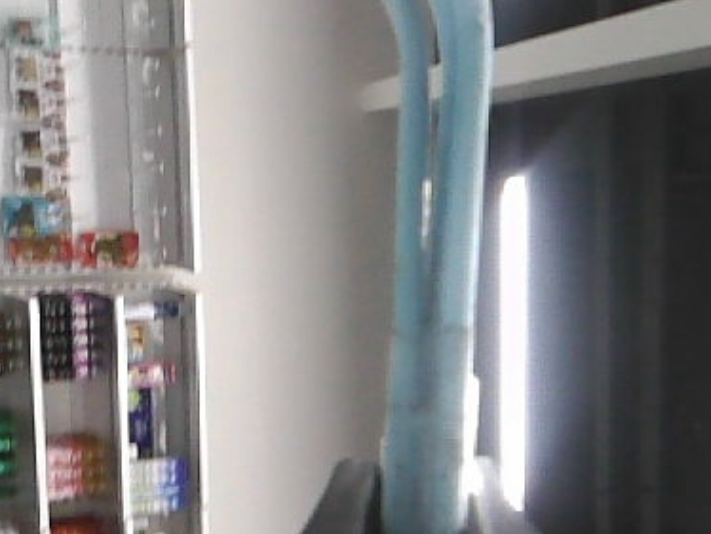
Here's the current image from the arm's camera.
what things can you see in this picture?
there's a light blue tube-like item, store shelves with colorful packaged goods, a plain pale wall, a dark ceiling and a bright light.
the surface at (432,236) further than 0.2 feet from cam
Yes
I want to know how far the surface at (52,82) is from the camera. (in feet) Round it. Spell it out.
Thirteen feet
Which one's nearer, the surface at (422,236) or the surface at (48,46)?
The surface at (422,236)
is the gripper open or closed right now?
it looks closed around the end of a light blue item.
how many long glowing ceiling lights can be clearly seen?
just one
